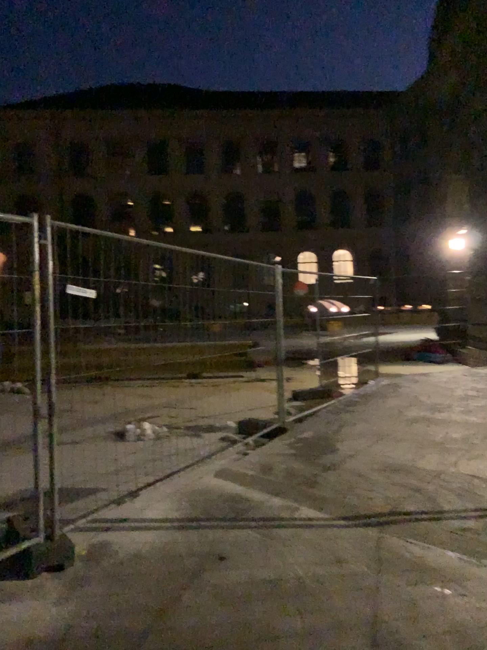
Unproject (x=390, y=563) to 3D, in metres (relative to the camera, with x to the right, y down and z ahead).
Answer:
(0.83, 1.37, 3.02)

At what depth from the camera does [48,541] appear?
2994 mm

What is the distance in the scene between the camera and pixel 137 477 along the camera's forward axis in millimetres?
3805

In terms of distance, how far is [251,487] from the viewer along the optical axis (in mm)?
4301

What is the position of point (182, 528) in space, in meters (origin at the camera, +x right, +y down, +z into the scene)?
(-0.39, 1.38, 3.54)

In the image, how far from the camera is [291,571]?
2.95 m

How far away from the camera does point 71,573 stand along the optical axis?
2.93 metres

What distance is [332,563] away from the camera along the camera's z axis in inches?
119

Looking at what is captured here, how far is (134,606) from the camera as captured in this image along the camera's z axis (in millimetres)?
2615

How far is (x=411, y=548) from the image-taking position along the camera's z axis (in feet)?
10.5

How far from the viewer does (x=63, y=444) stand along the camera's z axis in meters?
3.16

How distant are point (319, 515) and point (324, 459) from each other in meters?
1.17

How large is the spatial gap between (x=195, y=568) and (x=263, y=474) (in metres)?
1.64

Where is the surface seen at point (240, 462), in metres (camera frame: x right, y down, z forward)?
(-0.01, 1.29, 4.83)
